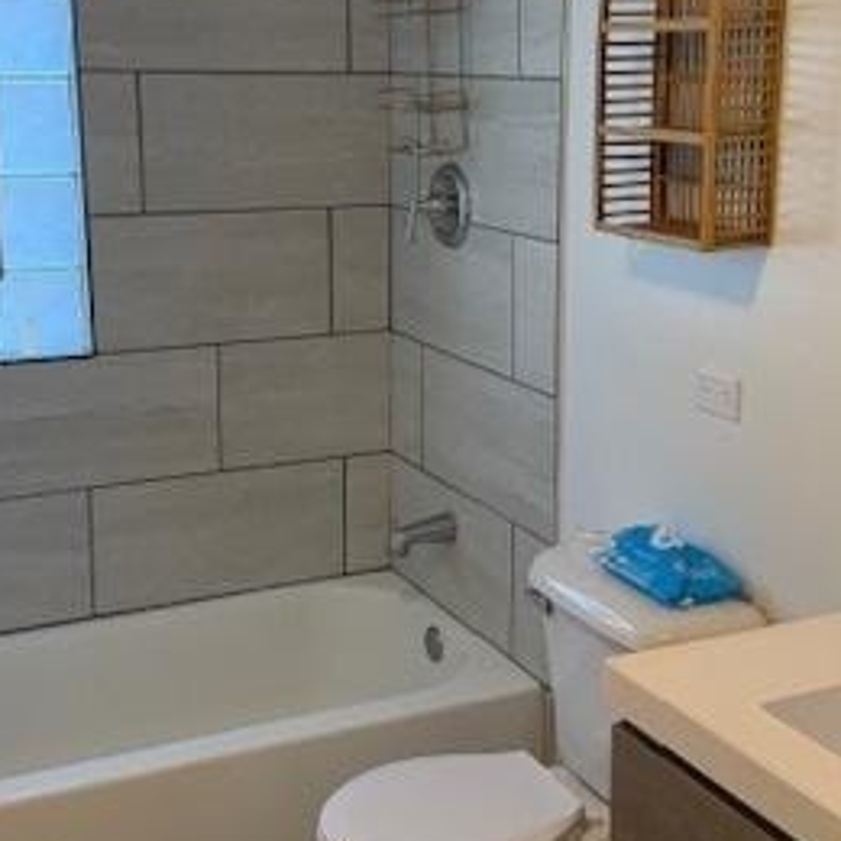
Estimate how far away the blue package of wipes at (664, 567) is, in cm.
241.8
